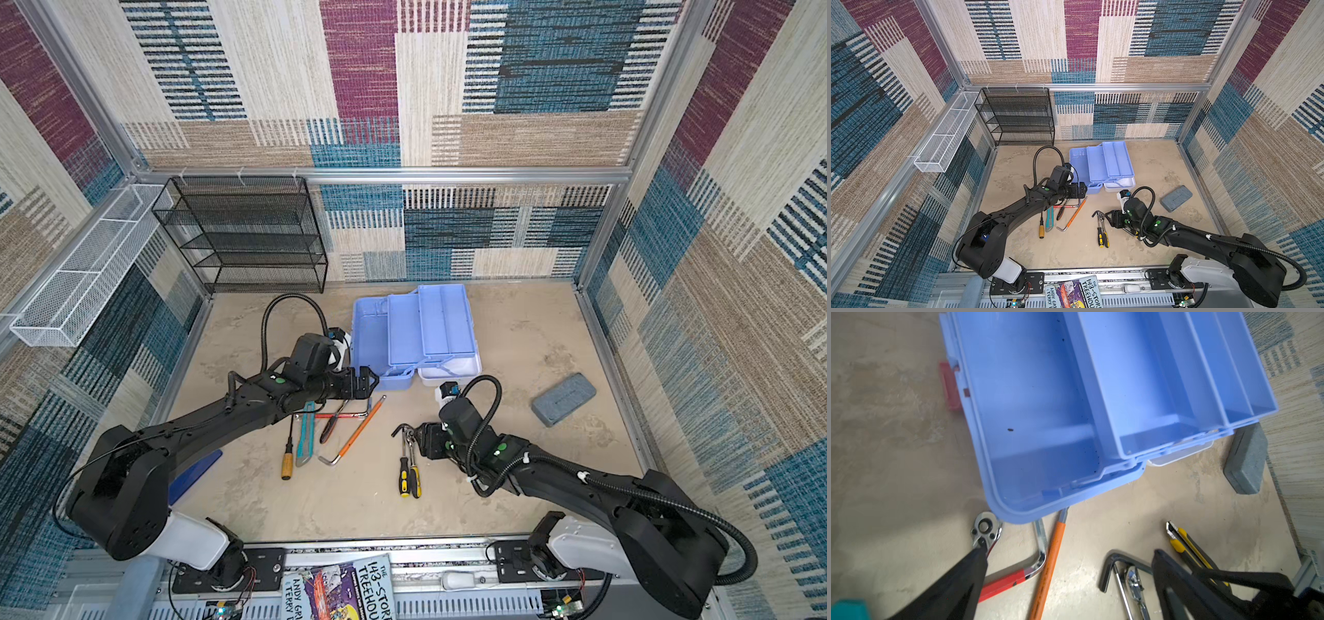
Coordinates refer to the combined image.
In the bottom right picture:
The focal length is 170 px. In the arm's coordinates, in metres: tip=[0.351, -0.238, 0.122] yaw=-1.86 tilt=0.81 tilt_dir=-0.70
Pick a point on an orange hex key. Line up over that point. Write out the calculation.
Orange hex key: at (1052, 565)
Where the gripper would land: (1028, 535)
Error right in the picture ≈ 0.025 m
Error up in the picture ≈ -0.029 m
Picture right, in the arm's axes = (cos(yaw), sin(yaw)) = (cos(-1.86), sin(-1.86)) = (-0.285, -0.958)
Picture up, in the arm's axes = (-sin(yaw), cos(yaw)) = (0.958, -0.285)
Move = error right × picture right + error up × picture up = 0.025 × (-0.285, -0.958) + (-0.029) × (0.958, -0.285) = (-0.035, -0.016) m
Target = tip + move = (0.351, -0.238) + (-0.035, -0.016) = (0.316, -0.254) m
Distance to move = √((-0.035)² + (-0.016)²) = 0.038 m
Lined up before the move (within 0.02 m)? 0.038 ≥ 0.02, so no
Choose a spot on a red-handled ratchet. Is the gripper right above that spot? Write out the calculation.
Red-handled ratchet: at (984, 530)
Where the gripper would land: (1028, 535)
Error right in the picture ≈ -0.044 m
Error up in the picture ≈ 0.008 m
Picture right, in the arm's axes = (cos(yaw), sin(yaw)) = (cos(-1.86), sin(-1.86)) = (-0.285, -0.958)
Picture up, in the arm's axes = (-sin(yaw), cos(yaw)) = (0.958, -0.285)
Move = error right × picture right + error up × picture up = -0.044 × (-0.285, -0.958) + 0.008 × (0.958, -0.285) = (0.020, 0.040) m
Target = tip + move = (0.351, -0.238) + (0.020, 0.040) = (0.371, -0.198) m
Distance to move = √(0.020² + 0.040²) = 0.045 m
Lined up (within 0.02 m)? 0.045 ≥ 0.02, so no
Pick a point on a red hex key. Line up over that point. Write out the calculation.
Red hex key: at (1002, 584)
Where the gripper would land: (1028, 535)
Error right in the picture ≈ -0.024 m
Error up in the picture ≈ -0.038 m
Picture right, in the arm's axes = (cos(yaw), sin(yaw)) = (cos(-1.86), sin(-1.86)) = (-0.285, -0.958)
Picture up, in the arm's axes = (-sin(yaw), cos(yaw)) = (0.958, -0.285)
Move = error right × picture right + error up × picture up = -0.024 × (-0.285, -0.958) + (-0.038) × (0.958, -0.285) = (-0.030, 0.034) m
Target = tip + move = (0.351, -0.238) + (-0.030, 0.034) = (0.321, -0.204) m
Distance to move = √((-0.030)² + 0.034²) = 0.045 m
Lined up before the move (within 0.02 m)? 0.045 ≥ 0.02, so no
